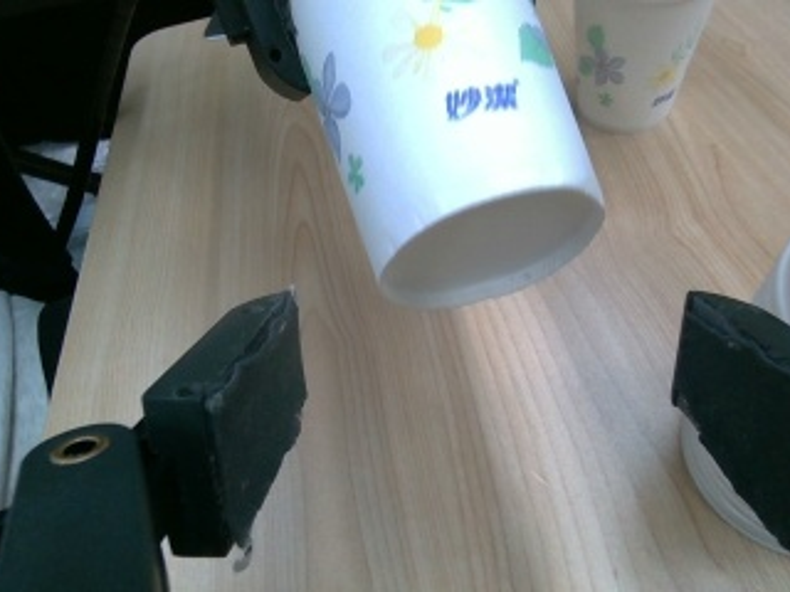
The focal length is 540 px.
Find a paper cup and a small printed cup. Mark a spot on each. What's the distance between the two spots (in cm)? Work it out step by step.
Paper cup: at (470, 181), depth ≈ 9.6 cm
Small printed cup: at (638, 33), depth ≈ 24.5 cm
Difference across the image ≈ 13.1 cm
Depth difference = 24.5 − 9.6 = 14.9 cm
Total distance = √(difference across the image² + depth difference²) = √(13.1² + 14.9²) = 19.8 cm
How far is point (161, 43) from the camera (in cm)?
42.3
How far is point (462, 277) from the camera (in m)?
0.124
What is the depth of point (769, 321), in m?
0.082
